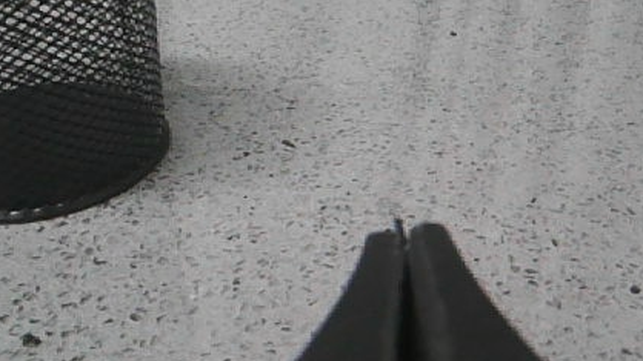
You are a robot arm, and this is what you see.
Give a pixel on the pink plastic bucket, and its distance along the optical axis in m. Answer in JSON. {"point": null, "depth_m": null}
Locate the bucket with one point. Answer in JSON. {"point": [33, 22]}
